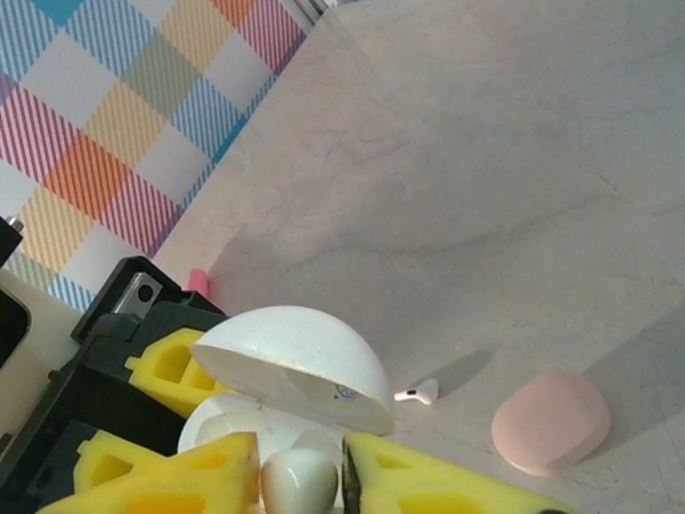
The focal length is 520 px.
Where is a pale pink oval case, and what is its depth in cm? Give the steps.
Location: (548, 426)
Edge pixels: (502, 456), (599, 391)
Span in the image = sqrt((599 - 502)^2 + (456 - 391)^2) = 117 px
Actual span: about 5.9 cm
Distance from the camera = focal length * actual span / span in the image = 520 * 5.9 / 117 = 26.2 cm
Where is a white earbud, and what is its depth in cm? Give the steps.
Location: (297, 477)
Edge pixels: (264, 500), (334, 500)
Span in the image = 334 - 264 = 70 px
Actual span: about 1.2 cm
Distance from the camera = focal length * actual span / span in the image = 520 * 1.2 / 70 = 8.9 cm
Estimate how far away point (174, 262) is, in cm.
66.9
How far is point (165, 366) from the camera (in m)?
0.140
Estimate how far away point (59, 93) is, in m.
0.661
